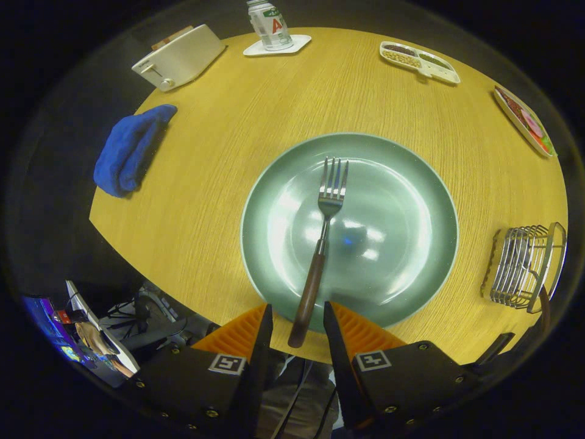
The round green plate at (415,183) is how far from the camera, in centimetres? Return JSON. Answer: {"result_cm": 17.2}
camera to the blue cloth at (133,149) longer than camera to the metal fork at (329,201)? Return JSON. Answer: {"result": true}
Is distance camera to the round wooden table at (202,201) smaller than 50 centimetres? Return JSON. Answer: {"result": true}
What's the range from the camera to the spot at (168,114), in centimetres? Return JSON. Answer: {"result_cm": 26.7}
